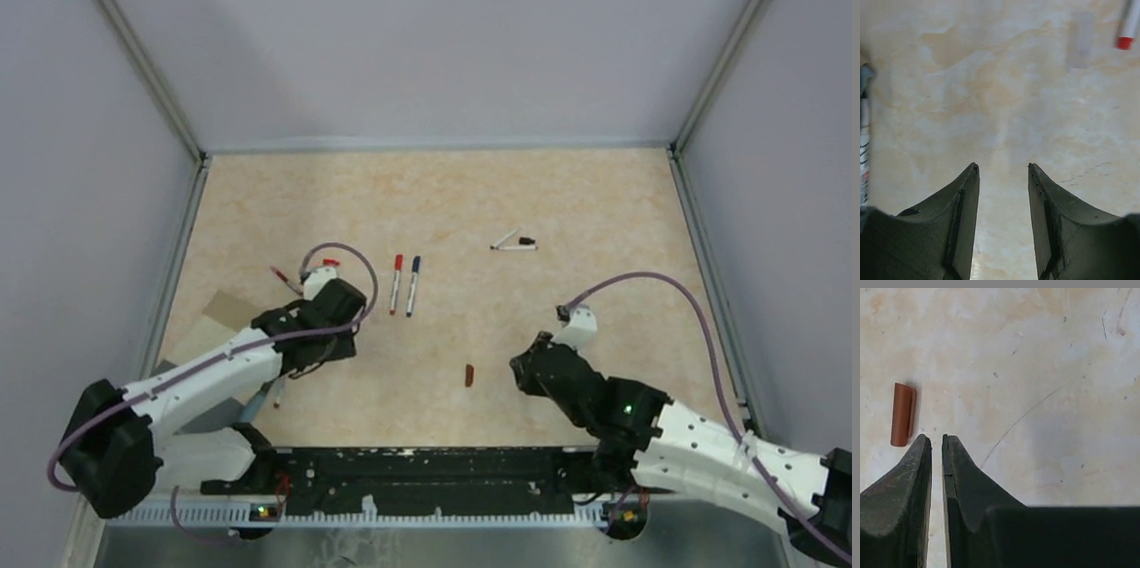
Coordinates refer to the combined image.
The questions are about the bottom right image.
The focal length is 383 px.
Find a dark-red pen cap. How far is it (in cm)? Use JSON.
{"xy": [903, 414], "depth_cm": 25.2}
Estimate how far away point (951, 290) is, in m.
0.24
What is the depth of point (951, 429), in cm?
24.4
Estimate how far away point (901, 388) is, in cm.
25.2
